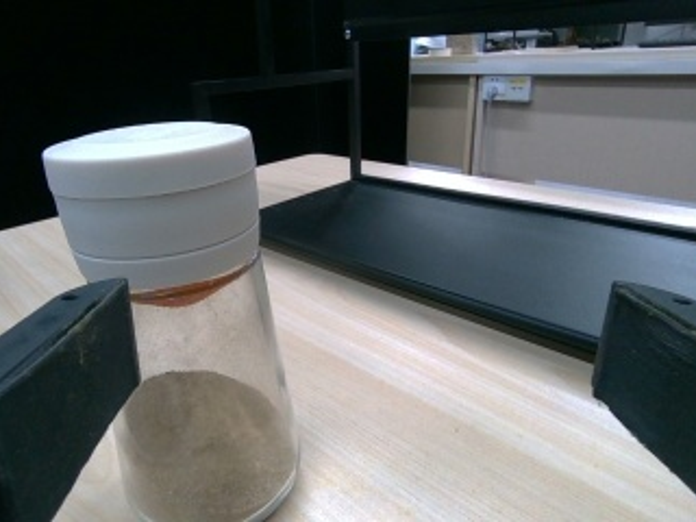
Looking through the camera, point (x=692, y=162) is about 137.3cm away.
In this image, the depth of point (x=59, y=486) is roughly 6.6cm.
Looking through the camera, point (x=279, y=286) is about 32.4cm away.
Going straight from point (x=464, y=460) to point (x=59, y=486) covers 15.7cm.
Between point (x=666, y=72) and point (x=464, y=460), the more distant from the lens is point (x=666, y=72).
